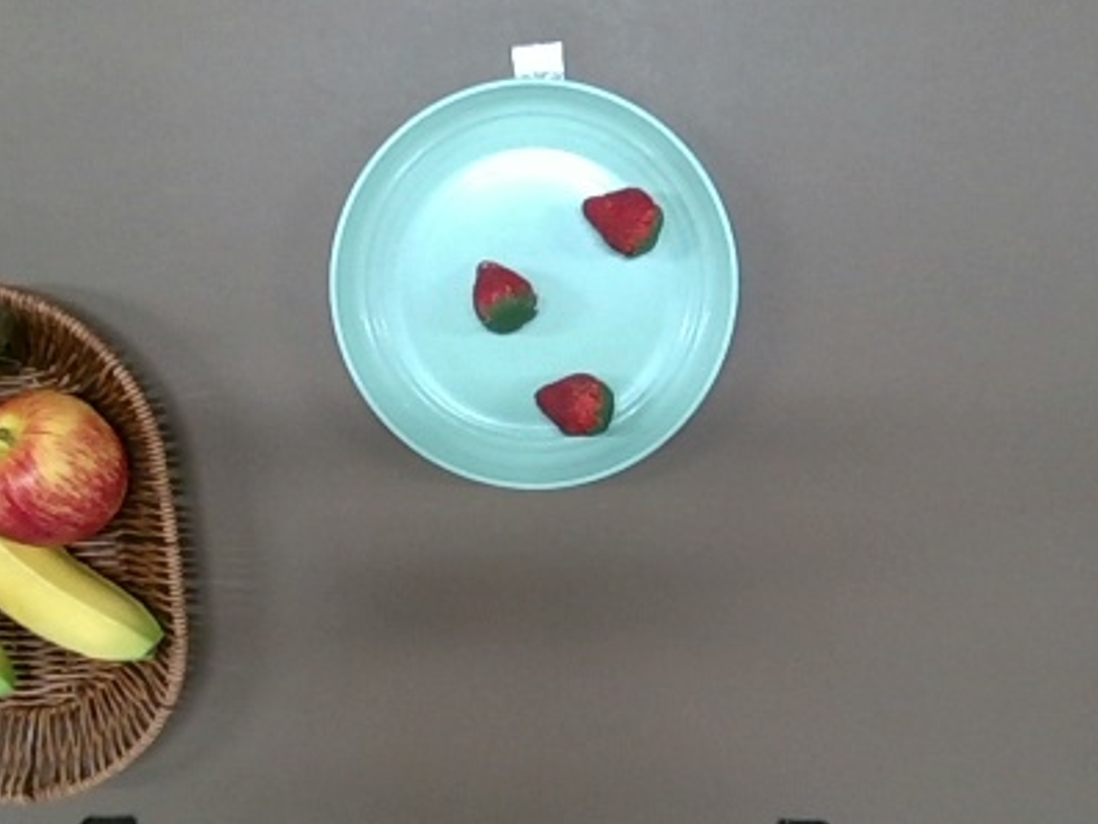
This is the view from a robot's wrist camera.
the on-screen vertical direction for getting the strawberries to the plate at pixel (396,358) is down
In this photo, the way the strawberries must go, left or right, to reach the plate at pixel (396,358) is left.
